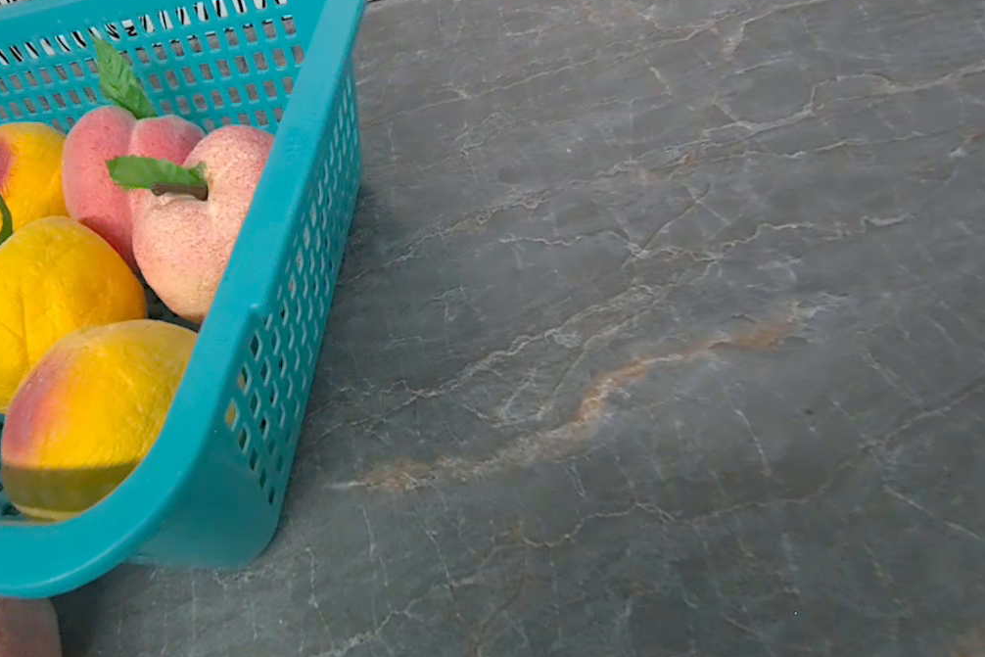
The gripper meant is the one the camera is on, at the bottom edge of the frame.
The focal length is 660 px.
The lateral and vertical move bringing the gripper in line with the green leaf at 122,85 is 5.4 inches to the left and 0.6 inches up.
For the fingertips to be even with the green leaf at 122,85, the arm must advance 9.9 inches.
